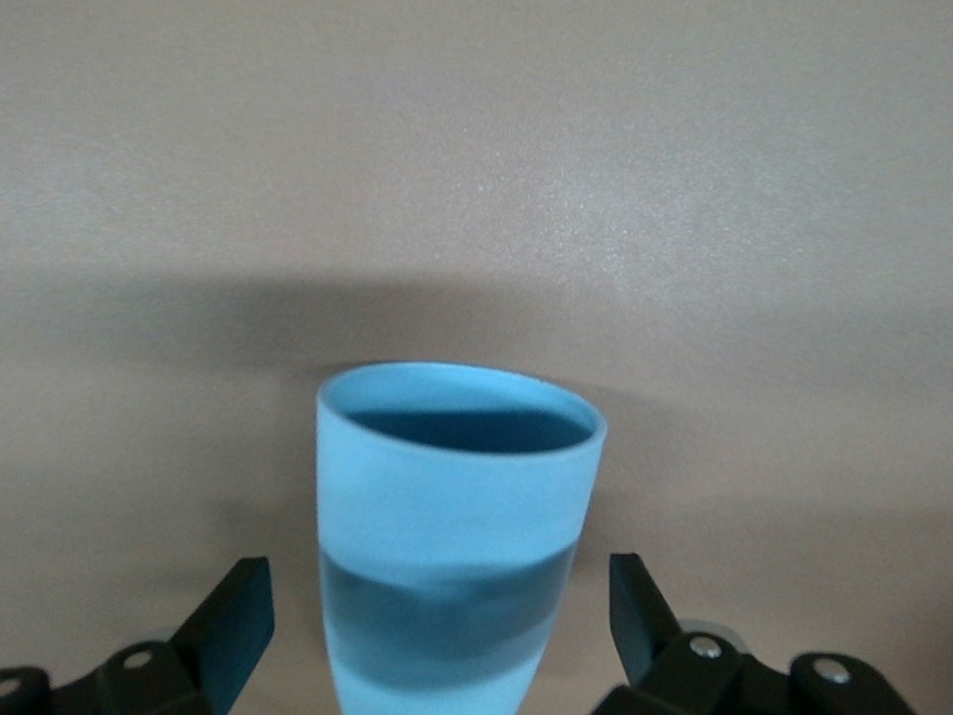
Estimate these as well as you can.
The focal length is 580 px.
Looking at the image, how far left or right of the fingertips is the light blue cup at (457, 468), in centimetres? 0.5 cm right
